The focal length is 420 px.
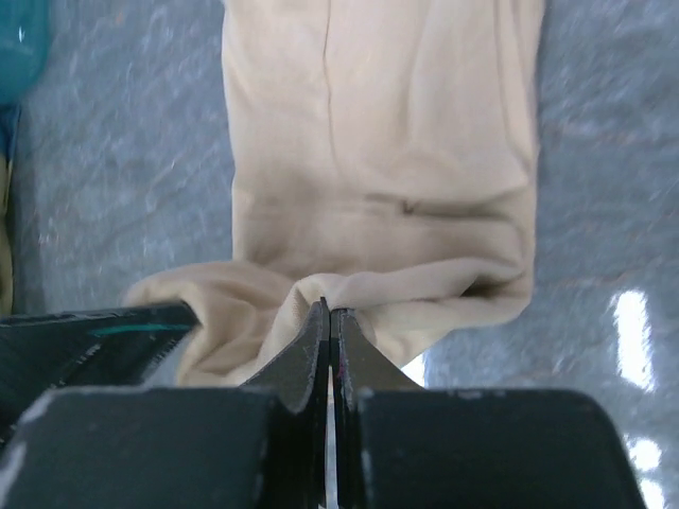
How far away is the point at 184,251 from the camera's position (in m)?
0.358

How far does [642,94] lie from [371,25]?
6.43 inches

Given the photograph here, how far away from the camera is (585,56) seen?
229 mm

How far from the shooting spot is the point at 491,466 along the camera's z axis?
0.030 metres

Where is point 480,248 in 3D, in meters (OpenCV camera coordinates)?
(0.081, -0.004, 0.235)

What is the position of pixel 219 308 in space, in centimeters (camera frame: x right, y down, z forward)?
(-5.9, 2.6, 20.6)

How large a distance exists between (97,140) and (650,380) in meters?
0.489

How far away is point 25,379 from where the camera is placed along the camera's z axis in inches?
5.93

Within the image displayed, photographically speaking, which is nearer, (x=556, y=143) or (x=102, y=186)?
(x=556, y=143)

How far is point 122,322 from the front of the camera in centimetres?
17.3

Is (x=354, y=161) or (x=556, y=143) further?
(x=354, y=161)

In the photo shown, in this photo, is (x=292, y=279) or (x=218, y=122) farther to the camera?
(x=218, y=122)

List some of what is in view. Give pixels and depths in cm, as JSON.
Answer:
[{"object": "shirt", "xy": [382, 139], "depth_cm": 26.3}]

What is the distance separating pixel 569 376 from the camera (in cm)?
22.8

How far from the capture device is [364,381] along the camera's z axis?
81mm

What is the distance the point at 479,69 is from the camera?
237mm

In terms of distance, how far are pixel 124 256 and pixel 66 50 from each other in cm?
24.5

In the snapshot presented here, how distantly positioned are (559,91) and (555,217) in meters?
0.072
